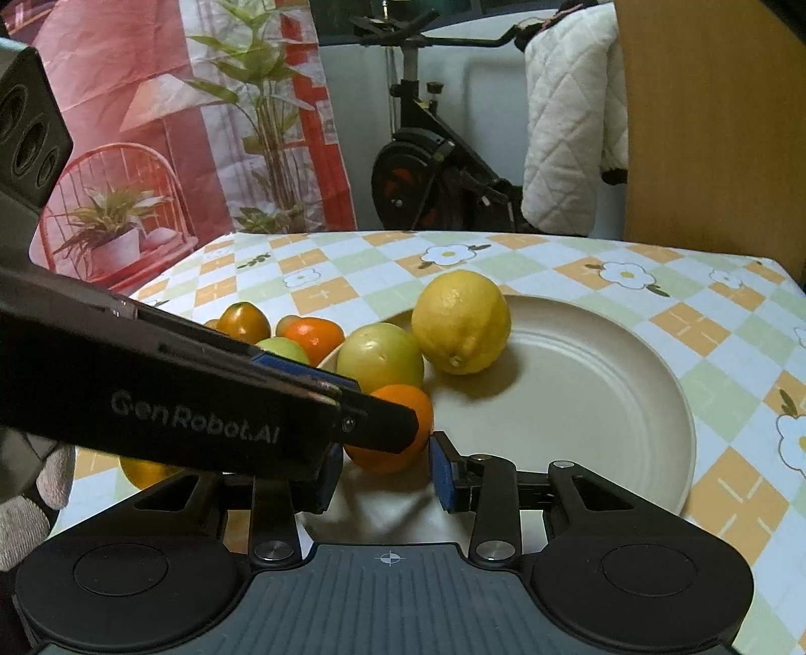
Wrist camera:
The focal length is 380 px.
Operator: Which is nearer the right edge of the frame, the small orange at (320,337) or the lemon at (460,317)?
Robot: the lemon
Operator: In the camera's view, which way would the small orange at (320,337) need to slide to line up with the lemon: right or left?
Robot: right
